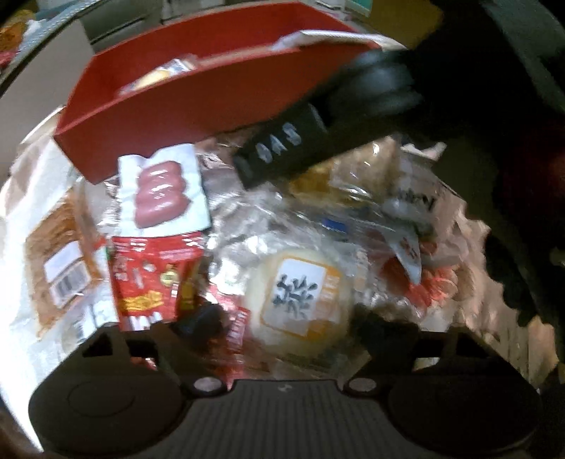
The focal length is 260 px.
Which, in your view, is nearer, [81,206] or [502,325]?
[502,325]

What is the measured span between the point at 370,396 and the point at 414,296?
128 millimetres

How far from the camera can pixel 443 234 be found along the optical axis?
17.2 cm

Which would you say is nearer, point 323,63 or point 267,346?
point 267,346

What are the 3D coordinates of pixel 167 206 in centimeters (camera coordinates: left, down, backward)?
(8.7, -2.8, -18.0)

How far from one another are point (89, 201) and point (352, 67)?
0.790 feet

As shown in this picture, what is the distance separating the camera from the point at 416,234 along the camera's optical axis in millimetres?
167

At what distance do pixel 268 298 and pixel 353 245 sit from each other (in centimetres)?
7.6

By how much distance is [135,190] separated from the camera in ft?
0.603

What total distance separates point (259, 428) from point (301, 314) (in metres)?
0.082

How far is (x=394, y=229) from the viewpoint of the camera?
168 mm

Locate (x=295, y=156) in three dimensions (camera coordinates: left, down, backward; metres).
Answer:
(-0.004, -0.032, -0.092)

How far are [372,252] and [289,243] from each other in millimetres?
57

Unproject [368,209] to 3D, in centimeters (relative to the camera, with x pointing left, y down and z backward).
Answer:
(-5.6, -2.4, -17.0)

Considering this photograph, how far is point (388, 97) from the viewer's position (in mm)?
61

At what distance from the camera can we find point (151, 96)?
6.20 inches

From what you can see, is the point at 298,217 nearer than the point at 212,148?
Yes

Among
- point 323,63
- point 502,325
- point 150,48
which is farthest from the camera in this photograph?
point 150,48

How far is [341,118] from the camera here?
0.072 m

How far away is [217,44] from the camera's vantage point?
27.3 cm

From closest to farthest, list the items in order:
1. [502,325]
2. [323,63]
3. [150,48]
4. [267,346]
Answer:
[267,346], [502,325], [323,63], [150,48]

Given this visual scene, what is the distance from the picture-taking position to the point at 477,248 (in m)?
0.178

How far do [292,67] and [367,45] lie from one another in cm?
7.3
